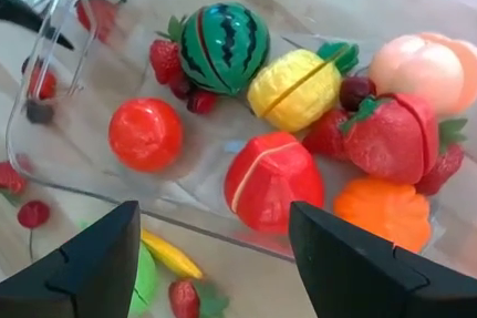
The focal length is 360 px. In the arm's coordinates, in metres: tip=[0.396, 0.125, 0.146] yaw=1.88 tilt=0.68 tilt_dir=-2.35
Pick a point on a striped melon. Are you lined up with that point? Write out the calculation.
Striped melon: at (223, 48)
Where the gripper would land if lowered straight down: (274, 227)
Error right in the picture ≈ -0.026 m
Error up in the picture ≈ 0.116 m
Picture right, in the arm's axes = (cos(yaw), sin(yaw)) = (cos(1.88), sin(1.88)) = (-0.304, 0.953)
Picture up, in the arm's axes = (-sin(yaw), cos(yaw)) = (-0.953, -0.304)
Move = error right × picture right + error up × picture up = -0.026 × (-0.304, 0.953) + 0.116 × (-0.953, -0.304) = (-0.103, -0.060) m
Target = tip + move = (0.396, 0.125) + (-0.103, -0.060) = (0.293, 0.065) m
Distance to move = √((-0.103)² + (-0.060)²) = 0.119 m
Lined up (within 0.02 m)? 0.119 ≥ 0.02, so no
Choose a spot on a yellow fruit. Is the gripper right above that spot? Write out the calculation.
Yellow fruit: at (293, 83)
Where the gripper would land if lowered straight down: (274, 227)
Error right in the picture ≈ 0.017 m
Error up in the picture ≈ 0.087 m
Picture right, in the arm's axes = (cos(yaw), sin(yaw)) = (cos(1.88), sin(1.88)) = (-0.304, 0.953)
Picture up, in the arm's axes = (-sin(yaw), cos(yaw)) = (-0.953, -0.304)
Move = error right × picture right + error up × picture up = 0.017 × (-0.304, 0.953) + 0.087 × (-0.953, -0.304) = (-0.088, -0.010) m
Target = tip + move = (0.396, 0.125) + (-0.088, -0.010) = (0.308, 0.115) m
Distance to move = √((-0.088)² + (-0.010)²) = 0.089 m
Lined up (within 0.02 m)? 0.089 ≥ 0.02, so no
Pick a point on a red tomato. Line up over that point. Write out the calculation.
Red tomato: at (145, 133)
Where the gripper would land if lowered straight down: (274, 227)
Error right in the picture ≈ -0.083 m
Error up in the picture ≈ 0.065 m
Picture right, in the arm's axes = (cos(yaw), sin(yaw)) = (cos(1.88), sin(1.88)) = (-0.304, 0.953)
Picture up, in the arm's axes = (-sin(yaw), cos(yaw)) = (-0.953, -0.304)
Move = error right × picture right + error up × picture up = -0.083 × (-0.304, 0.953) + 0.065 × (-0.953, -0.304) = (-0.037, -0.099) m
Target = tip + move = (0.396, 0.125) + (-0.037, -0.099) = (0.359, 0.026) m
Distance to move = √((-0.037)² + (-0.099)²) = 0.106 m
Lined up before moving (within 0.02 m)? 0.106 ≥ 0.02, so no
